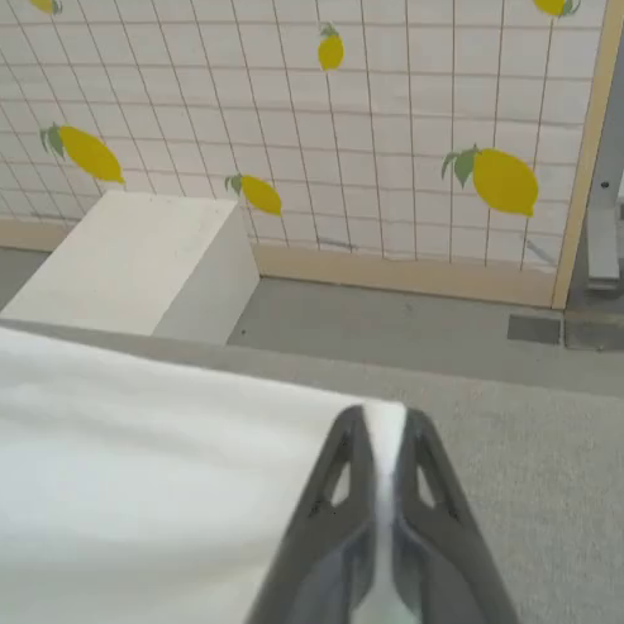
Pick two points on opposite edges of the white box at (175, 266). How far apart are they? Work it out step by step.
Physical size ≈ 28.9 cm
Opposite edges: (53, 252), (258, 276)
Apparent size = sqrt((258 - 53)^2 + (276 - 252)^2) = 206 px
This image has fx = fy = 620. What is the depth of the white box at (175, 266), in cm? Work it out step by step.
Depth = focal length * physical size / apparent size = 620 * 28.9 / 206 = 87.0 cm
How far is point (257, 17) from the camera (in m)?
0.680
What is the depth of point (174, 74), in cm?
76.0
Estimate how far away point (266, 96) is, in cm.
75.2
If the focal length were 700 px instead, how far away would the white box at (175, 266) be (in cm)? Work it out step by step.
Depth = focal length * physical size / apparent size = 700 * 28.9 / 206 = 98.2 cm
